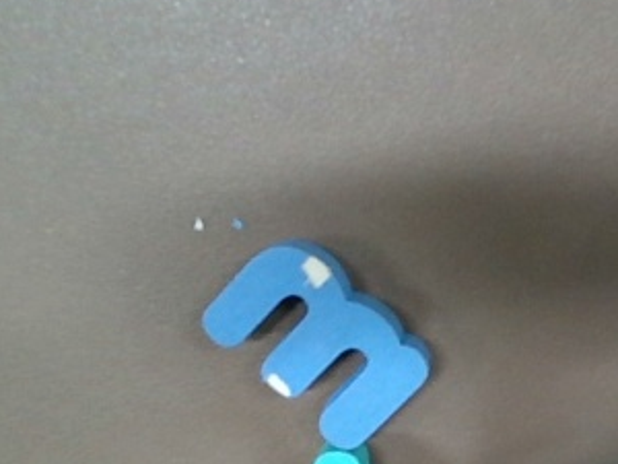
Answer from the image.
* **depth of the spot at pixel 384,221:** 14.0 centimetres
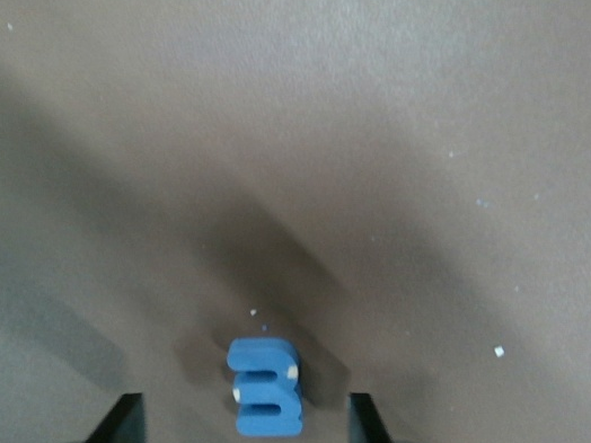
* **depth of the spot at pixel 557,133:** 12.8 centimetres
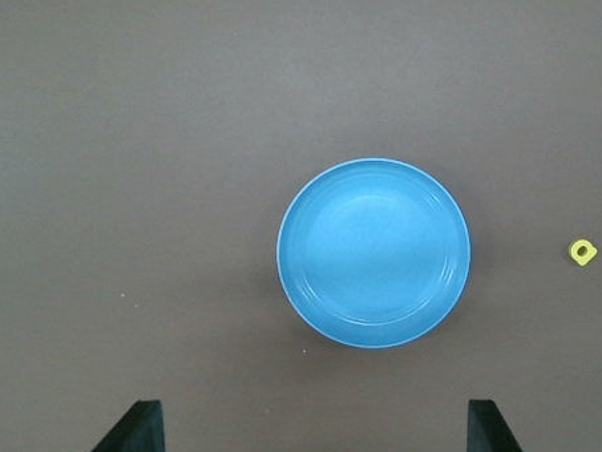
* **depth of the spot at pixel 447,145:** 52.3 centimetres
